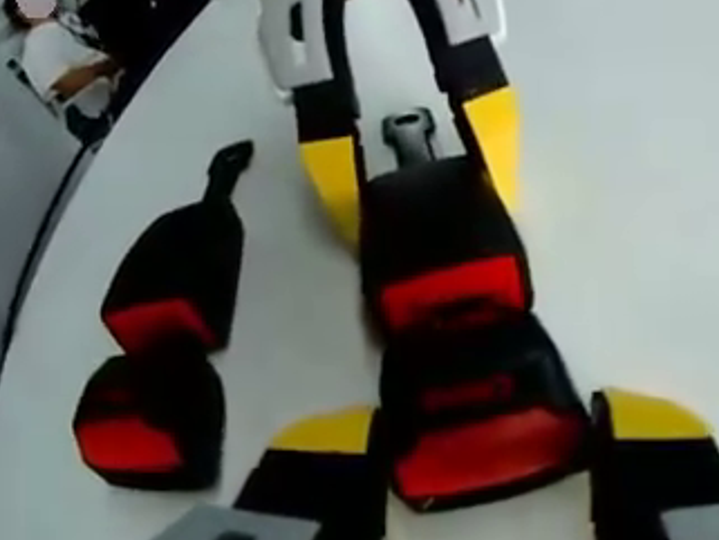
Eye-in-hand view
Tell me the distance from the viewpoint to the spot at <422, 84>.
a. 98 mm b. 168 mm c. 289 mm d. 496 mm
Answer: c.
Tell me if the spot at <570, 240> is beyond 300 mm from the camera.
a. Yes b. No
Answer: b.
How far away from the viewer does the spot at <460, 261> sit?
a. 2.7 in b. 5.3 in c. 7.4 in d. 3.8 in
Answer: b.
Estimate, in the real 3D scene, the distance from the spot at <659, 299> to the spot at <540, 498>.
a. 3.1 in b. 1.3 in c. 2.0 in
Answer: a.
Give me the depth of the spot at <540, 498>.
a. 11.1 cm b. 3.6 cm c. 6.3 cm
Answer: a.
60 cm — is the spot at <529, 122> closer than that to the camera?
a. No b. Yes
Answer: b.
